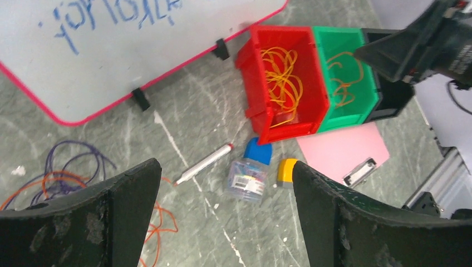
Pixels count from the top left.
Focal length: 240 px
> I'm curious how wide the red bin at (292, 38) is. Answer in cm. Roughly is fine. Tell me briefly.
About 13 cm across.
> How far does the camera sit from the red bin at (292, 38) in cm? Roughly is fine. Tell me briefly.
Somewhere near 41 cm.
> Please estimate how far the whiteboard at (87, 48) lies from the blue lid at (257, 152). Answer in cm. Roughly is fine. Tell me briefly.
About 27 cm apart.
